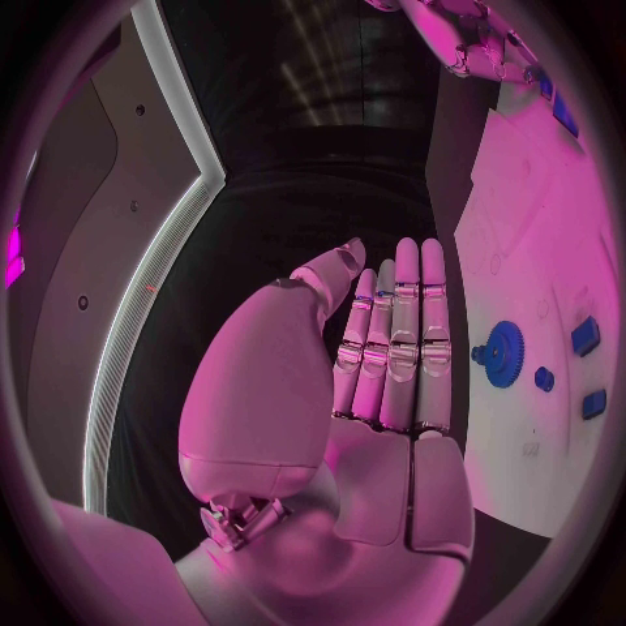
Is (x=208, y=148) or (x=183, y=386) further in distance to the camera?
(x=208, y=148)

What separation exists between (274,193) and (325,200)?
0.41 m

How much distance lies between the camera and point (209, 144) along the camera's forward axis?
115.9 centimetres

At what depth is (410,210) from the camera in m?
0.92

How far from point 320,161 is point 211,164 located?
1026mm

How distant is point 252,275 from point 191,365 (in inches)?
21.57

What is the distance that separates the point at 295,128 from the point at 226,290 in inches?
41.25

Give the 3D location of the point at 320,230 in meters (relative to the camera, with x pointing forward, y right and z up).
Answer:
(0.979, 0.029, 0.384)

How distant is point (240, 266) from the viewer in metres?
1.00

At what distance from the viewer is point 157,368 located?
869 mm

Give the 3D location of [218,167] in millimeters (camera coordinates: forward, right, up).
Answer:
(1333, -924, 1120)

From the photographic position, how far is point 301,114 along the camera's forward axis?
0.94 metres

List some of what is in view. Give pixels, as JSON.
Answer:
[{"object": "gear", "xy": [501, 354]}]

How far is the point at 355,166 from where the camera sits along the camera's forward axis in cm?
113.8

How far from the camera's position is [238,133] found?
1114mm

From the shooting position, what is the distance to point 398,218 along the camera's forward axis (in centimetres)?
91.5
